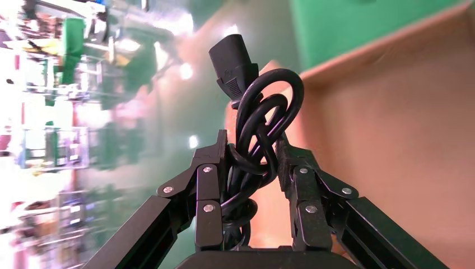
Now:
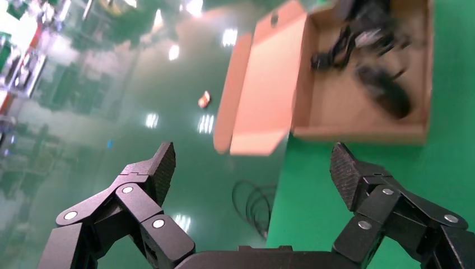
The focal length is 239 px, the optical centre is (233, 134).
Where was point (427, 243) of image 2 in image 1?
on the gripper
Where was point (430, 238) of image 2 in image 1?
on the gripper
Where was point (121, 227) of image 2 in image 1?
on the gripper
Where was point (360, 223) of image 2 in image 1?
on the gripper
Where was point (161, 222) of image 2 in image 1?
on the gripper
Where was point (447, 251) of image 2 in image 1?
on the gripper
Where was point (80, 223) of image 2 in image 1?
on the gripper
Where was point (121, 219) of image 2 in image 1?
on the gripper
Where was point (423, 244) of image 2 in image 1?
on the gripper
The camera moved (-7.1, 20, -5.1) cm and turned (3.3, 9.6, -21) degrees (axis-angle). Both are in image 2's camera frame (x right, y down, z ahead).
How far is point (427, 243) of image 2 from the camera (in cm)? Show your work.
In image 1: it moves with the camera, so can't triangulate
Depth by eye ≈ 9.5 cm
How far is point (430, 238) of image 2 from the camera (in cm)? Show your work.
In image 1: it moves with the camera, so can't triangulate
Depth by eye ≈ 9.3 cm
